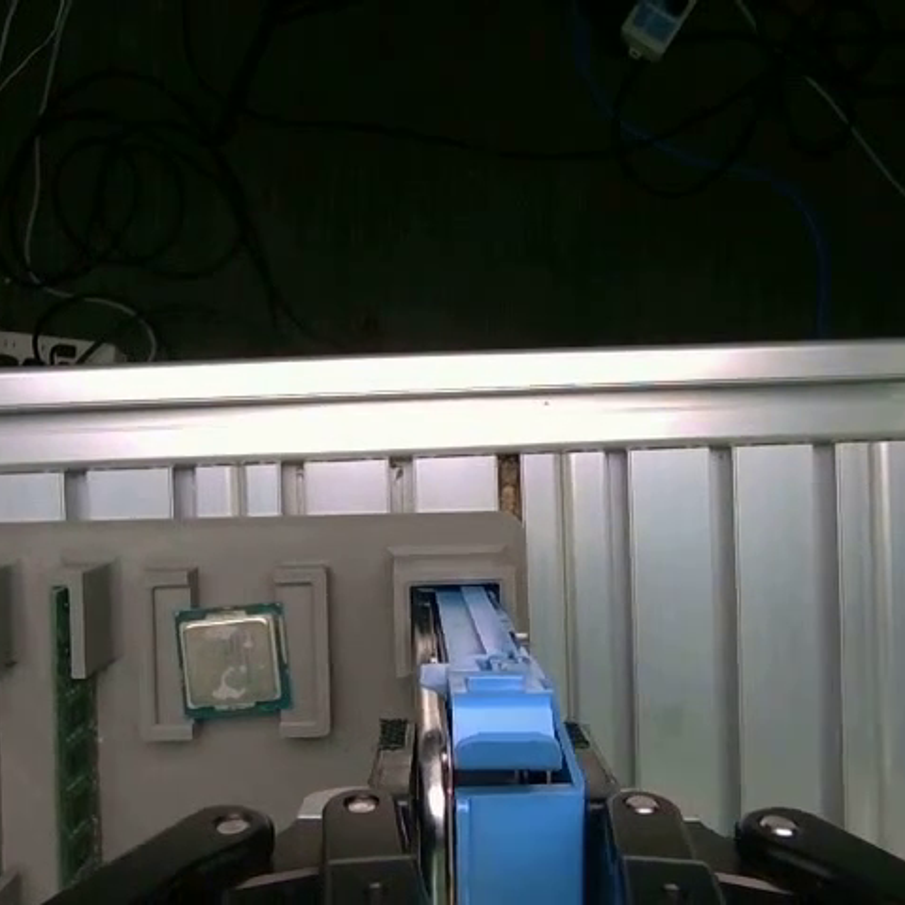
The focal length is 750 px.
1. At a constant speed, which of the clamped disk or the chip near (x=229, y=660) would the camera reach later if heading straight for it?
the chip
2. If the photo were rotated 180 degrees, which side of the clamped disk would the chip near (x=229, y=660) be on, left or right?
right
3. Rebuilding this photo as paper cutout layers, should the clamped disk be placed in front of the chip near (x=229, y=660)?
yes
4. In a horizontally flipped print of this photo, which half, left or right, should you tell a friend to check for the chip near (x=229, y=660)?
right
